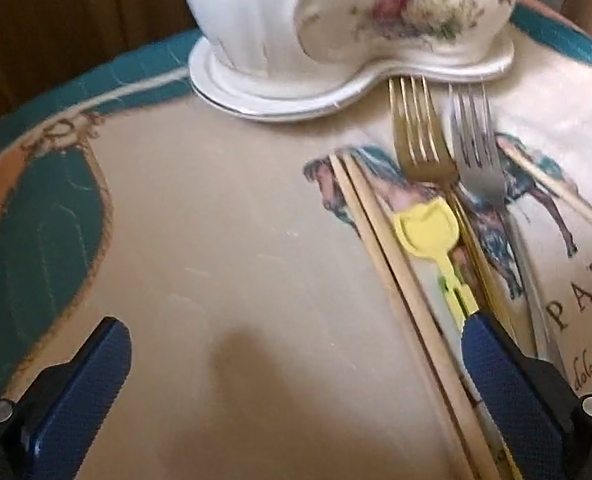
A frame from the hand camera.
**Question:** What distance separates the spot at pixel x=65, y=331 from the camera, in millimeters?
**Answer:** Looks like 152 millimeters.

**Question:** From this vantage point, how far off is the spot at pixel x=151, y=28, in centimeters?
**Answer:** The depth is 38.0 centimeters.

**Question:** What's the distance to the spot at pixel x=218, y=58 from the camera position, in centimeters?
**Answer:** Somewhere near 18.8 centimeters.

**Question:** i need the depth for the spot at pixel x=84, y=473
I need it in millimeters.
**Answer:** The depth is 123 millimeters.

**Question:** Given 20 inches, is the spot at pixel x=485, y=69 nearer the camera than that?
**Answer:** Yes

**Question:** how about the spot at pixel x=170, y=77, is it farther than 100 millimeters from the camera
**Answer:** Yes

